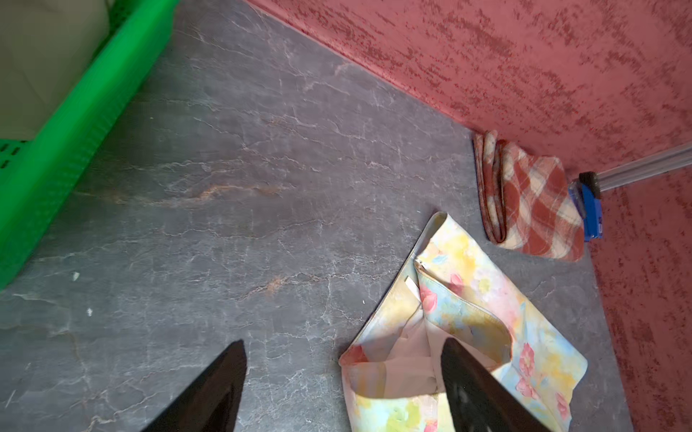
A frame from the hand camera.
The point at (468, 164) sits 46.7 centimetres from the camera.
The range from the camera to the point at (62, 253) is 19.4 centimetres.
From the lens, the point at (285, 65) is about 34.5 centimetres away.
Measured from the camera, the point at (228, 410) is 8.2 centimetres away.
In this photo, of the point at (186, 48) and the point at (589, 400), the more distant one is the point at (589, 400).
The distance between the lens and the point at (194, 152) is 25.9 centimetres.
